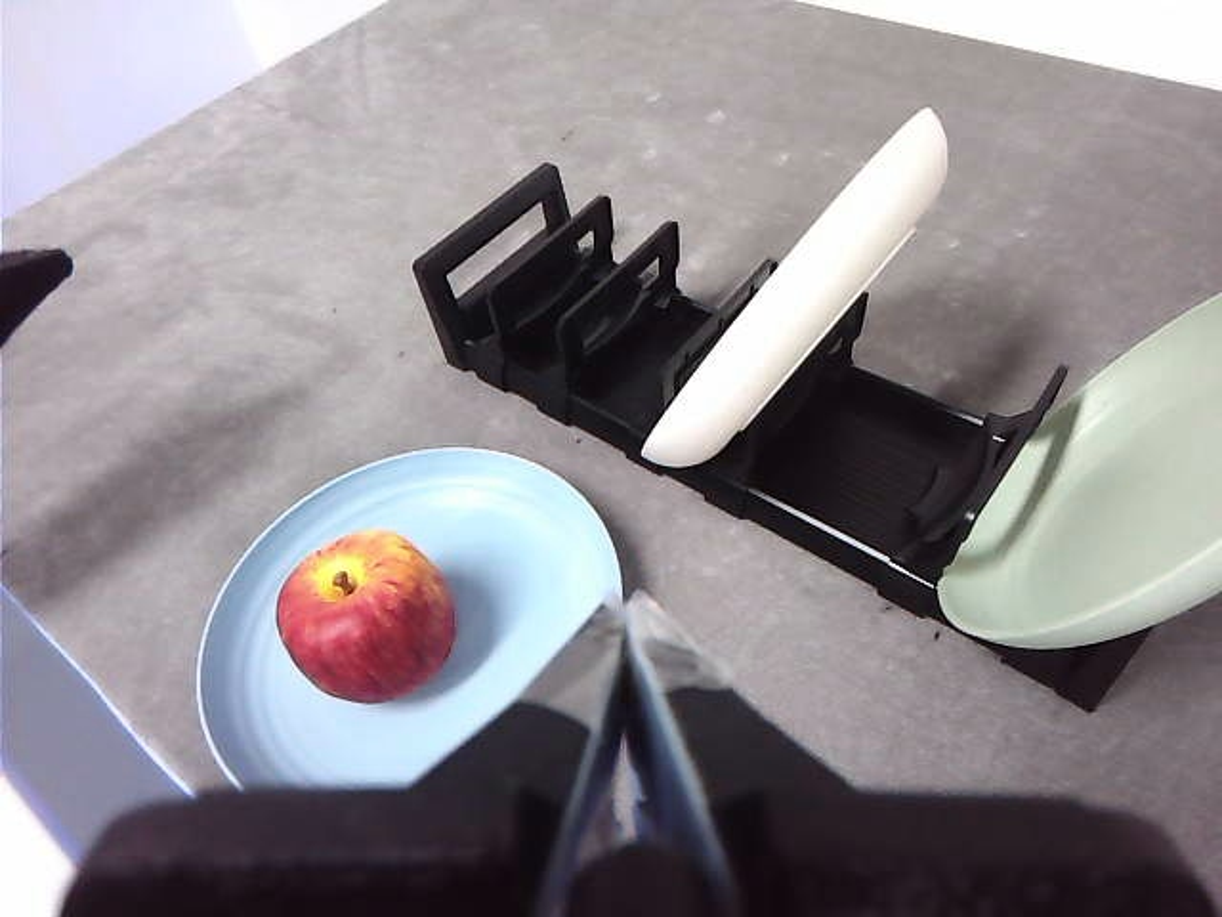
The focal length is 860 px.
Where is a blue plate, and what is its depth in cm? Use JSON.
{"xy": [524, 553], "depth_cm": 44.2}
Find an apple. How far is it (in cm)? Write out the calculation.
Position in the image: (363, 606)
Endpoints: (328, 546), (406, 691)
Size in pixels = sqrt((406 - 328)^2 + (691 - 546)^2) = 165 px
Real size: about 7.2 cm
Depth = focal length * real size / size in pixels = 860 * 7.2 / 165 = 37.5 cm
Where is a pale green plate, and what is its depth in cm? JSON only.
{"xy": [1093, 545], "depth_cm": 35.4}
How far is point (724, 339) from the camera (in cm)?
31.7
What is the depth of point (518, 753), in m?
0.085
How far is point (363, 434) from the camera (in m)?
0.515
